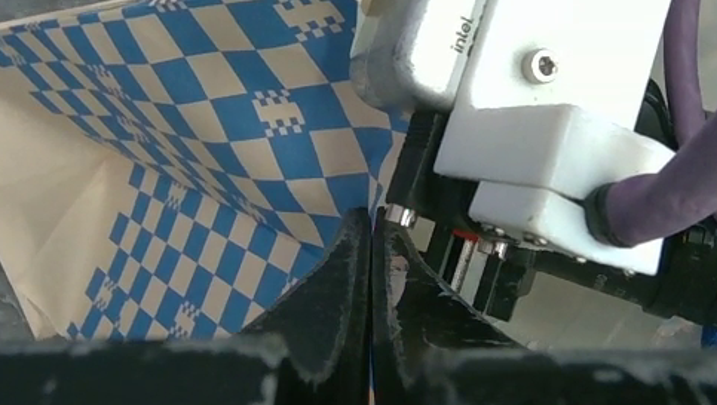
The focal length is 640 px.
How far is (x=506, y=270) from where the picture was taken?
0.506 ft

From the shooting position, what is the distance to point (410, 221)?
110mm

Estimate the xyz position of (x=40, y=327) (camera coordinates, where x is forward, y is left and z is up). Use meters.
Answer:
(0.305, 0.146, -0.057)

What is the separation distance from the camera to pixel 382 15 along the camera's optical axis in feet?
0.361

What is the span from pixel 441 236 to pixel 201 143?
76 mm

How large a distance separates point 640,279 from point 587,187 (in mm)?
99

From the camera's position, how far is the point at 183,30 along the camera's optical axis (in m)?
0.152

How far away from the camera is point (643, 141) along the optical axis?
80 millimetres

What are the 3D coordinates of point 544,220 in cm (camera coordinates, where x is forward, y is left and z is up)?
(7.9, -2.3, -0.2)

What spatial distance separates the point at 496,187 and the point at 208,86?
96 millimetres

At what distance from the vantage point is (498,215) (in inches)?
3.37

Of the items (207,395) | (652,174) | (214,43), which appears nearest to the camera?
(207,395)

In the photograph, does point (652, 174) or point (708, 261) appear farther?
point (708, 261)

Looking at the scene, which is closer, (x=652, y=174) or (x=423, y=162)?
(x=652, y=174)

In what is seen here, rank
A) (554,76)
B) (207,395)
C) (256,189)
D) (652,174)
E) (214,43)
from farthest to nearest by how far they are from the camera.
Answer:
1. (256,189)
2. (214,43)
3. (554,76)
4. (652,174)
5. (207,395)

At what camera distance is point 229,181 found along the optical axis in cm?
18.9

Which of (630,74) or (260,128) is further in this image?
(260,128)

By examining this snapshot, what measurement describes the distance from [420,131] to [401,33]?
16 millimetres

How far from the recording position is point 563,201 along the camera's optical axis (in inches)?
3.11

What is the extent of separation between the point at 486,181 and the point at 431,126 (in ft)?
0.049

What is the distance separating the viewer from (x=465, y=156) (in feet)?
0.306

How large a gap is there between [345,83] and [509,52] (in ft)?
0.152

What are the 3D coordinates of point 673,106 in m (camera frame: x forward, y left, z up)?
(0.136, -0.069, 0.021)
